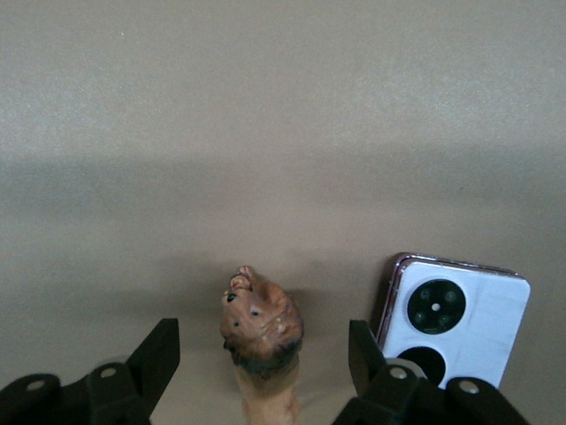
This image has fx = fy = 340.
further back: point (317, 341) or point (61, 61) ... point (317, 341)
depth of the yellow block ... yellow block not visible
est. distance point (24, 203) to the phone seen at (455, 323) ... 241 millimetres
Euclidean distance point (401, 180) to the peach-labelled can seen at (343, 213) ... not in the image
